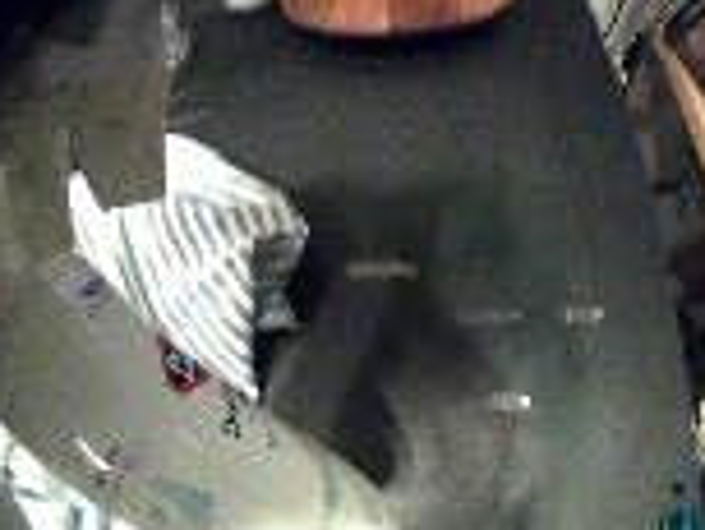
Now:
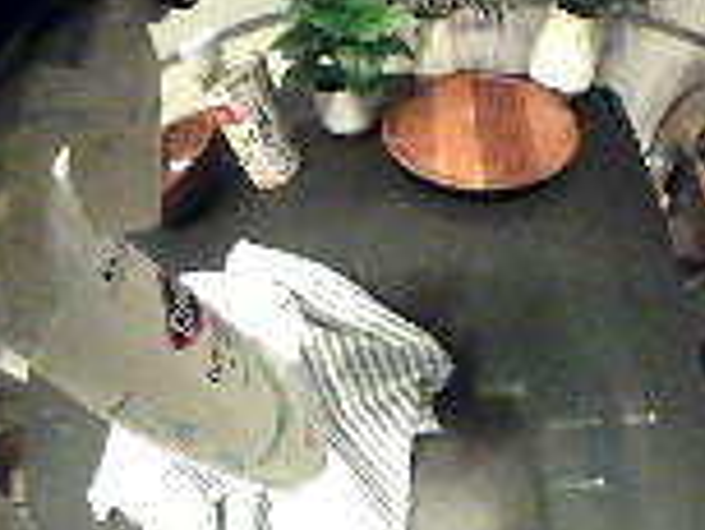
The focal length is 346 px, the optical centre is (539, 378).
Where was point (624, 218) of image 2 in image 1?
[570, 80]
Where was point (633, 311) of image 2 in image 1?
[577, 179]
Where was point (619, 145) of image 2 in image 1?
[571, 14]
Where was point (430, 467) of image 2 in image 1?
[288, 381]
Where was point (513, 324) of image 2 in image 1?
[410, 186]
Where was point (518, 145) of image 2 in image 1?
out of view
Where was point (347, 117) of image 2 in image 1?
out of view
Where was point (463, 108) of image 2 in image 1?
out of view
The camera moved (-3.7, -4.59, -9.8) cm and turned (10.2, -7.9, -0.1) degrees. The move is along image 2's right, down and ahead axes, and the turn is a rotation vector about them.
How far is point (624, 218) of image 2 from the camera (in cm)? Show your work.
Same point in image 1: (570, 80)
Lens distortion: too large to triangulate
Estimated depth: about 44.0 cm
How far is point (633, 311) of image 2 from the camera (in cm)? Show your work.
Same point in image 1: (577, 179)
Lens distortion: too large to triangulate
Estimated depth: about 40.6 cm
